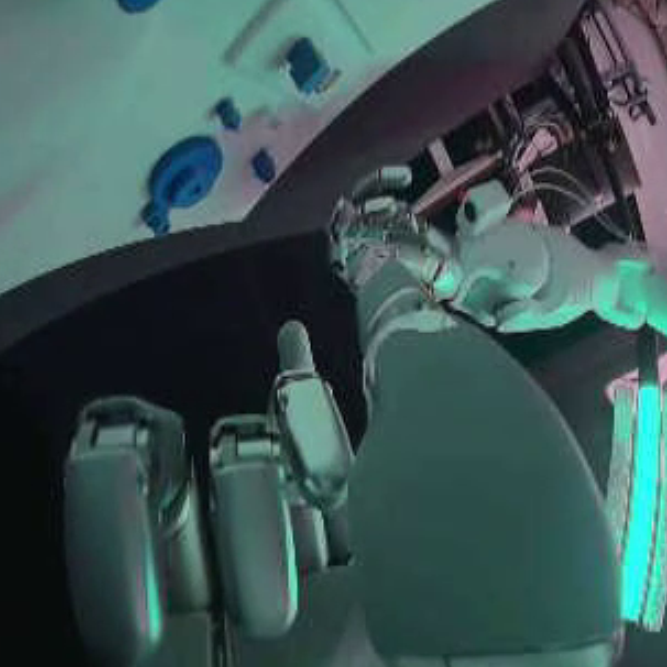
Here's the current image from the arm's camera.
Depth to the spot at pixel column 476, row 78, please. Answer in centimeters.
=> 36.4
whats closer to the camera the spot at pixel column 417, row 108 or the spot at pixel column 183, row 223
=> spot at pixel column 183, row 223
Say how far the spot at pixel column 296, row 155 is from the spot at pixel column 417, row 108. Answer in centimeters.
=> 20.0
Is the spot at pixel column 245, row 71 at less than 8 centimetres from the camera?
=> No.
